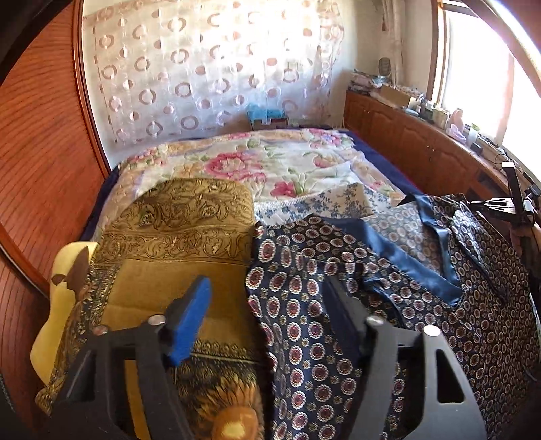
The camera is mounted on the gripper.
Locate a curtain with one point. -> (210, 68)
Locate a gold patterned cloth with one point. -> (168, 244)
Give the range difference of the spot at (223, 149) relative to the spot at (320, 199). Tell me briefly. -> By about 14.7 in.
